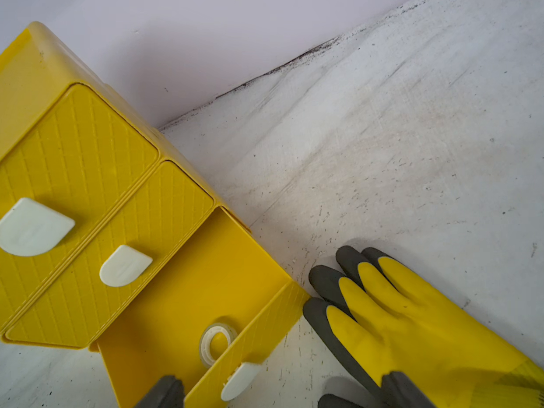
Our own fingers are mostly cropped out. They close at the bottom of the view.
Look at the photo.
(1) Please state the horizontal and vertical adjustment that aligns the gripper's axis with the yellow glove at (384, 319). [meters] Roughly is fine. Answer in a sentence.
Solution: To line the gripper up with the yellow glove at (384, 319) in its own frame, it should move 0.08m to the right and 0.08m down.
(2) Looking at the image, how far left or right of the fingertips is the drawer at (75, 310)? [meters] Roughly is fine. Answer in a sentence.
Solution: The left/right gap between the gripper fingers and the drawer at (75, 310) measures 0.18m to the left.
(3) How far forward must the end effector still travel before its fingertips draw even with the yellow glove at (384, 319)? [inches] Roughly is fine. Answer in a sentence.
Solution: The axial distance from the jaws to the yellow glove at (384, 319) is 5in.
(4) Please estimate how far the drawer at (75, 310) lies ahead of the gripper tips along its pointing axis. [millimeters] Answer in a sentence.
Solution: Looking down the gripper's axis, the fingertips are behind the drawer at (75, 310) by 132mm.
